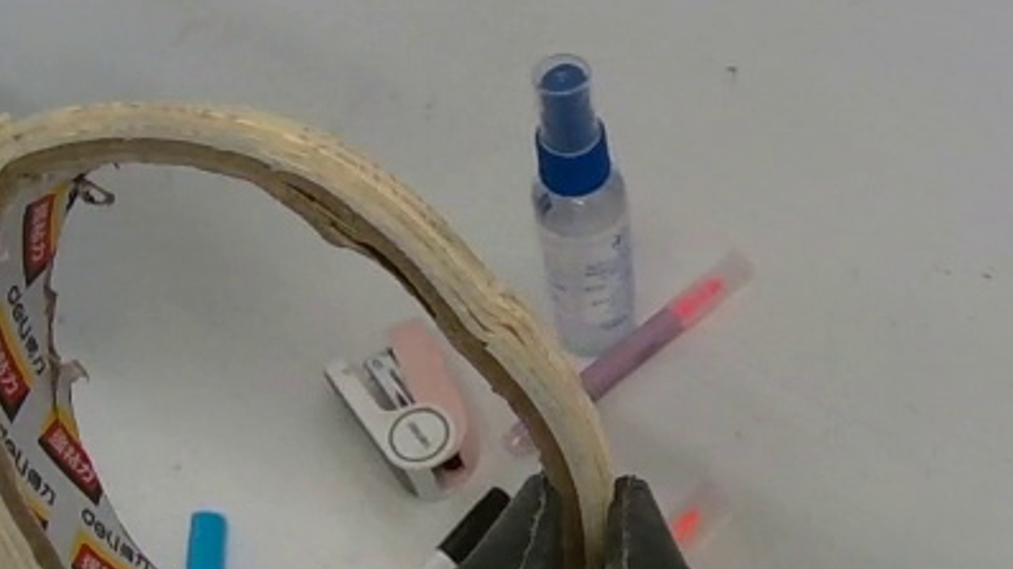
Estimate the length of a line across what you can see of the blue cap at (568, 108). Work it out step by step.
True span ≈ 4.2 cm
Edge pixels: (563, 54), (577, 194)
Span in pixels = √((577 − 563)² + (194 − 54)²) = 141 px
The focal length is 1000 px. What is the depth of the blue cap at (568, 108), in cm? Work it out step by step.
Distance from the camera = focal length × true span / span in pixels = 1000 × 4.2 / 141 = 29.8 cm
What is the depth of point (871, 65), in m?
0.46
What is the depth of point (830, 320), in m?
0.39
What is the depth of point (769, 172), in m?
0.43
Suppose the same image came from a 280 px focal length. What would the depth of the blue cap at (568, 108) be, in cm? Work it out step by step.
Distance from the camera = focal length × true span / span in pixels = 280 × 4.2 / 141 = 8.3 cm
